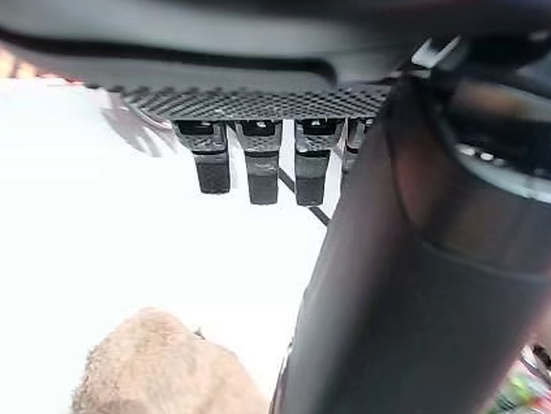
Input: Give the depth of the point at [255, 94] relative to the camera. In cm, please. Reply in plain English.
Output: Somewhere near 7.2 centimeters.
Input: What distance separates the point at [433, 119] from the camera? In cm, please. Reply in plain English.
Output: About 5.4 centimeters.
Input: From this vantage point, how far off is the point at [358, 125]? In cm, please. Reply in plain English.
Output: Close to 11.6 centimeters.
Input: what is distance of the point at [169, 115] to the camera
In cm, please. Reply in plain English.
Output: Close to 9.3 centimeters.
Input: How far is the point at [417, 388] from me, looking through this camera? In cm, please. Reply in plain English.
Output: That's 7.5 centimeters.
Input: Relative to the camera, is the point at [483, 310] nearer than the point at [336, 392]? True or false?
Output: True
Input: What is the Euclidean distance between the point at [358, 125] and the point at [169, 115]? In cm, please. Reply in plain English.
Output: roughly 5.4 centimeters
